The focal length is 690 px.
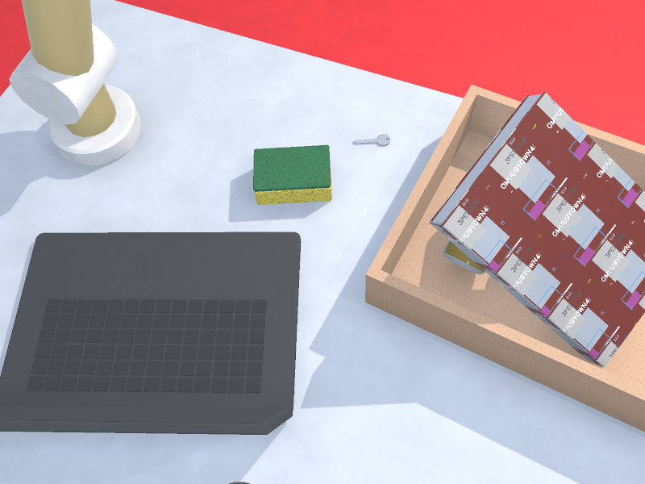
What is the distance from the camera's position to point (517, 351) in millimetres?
721

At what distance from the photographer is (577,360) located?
2.273ft

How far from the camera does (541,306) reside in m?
0.71

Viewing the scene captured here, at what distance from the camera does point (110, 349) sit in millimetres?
790

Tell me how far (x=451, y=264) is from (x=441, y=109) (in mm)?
242

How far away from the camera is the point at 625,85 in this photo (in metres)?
1.73

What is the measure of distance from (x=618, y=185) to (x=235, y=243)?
44.2 centimetres

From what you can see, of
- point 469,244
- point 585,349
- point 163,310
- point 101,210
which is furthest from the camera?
point 101,210

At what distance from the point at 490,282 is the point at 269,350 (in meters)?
0.27

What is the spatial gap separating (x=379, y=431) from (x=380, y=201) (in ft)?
0.96

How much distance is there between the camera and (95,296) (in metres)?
0.82

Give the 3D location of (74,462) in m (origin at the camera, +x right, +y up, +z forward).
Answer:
(-0.267, -0.238, 0.743)

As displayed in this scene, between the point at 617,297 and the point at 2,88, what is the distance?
166.6cm

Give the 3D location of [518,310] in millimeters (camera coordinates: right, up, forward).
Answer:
(228, -80, 798)

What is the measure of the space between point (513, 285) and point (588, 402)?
16.1cm

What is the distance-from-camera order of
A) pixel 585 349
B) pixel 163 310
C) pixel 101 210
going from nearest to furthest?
pixel 585 349 < pixel 163 310 < pixel 101 210

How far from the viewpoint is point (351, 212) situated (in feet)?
2.88

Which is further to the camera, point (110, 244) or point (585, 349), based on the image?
point (110, 244)

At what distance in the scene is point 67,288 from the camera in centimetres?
83.2

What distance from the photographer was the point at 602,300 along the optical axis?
2.385 feet

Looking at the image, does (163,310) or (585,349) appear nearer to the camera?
(585,349)

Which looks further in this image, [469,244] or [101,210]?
[101,210]

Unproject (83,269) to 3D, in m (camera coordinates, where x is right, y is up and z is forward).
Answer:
(-0.293, -0.033, 0.843)
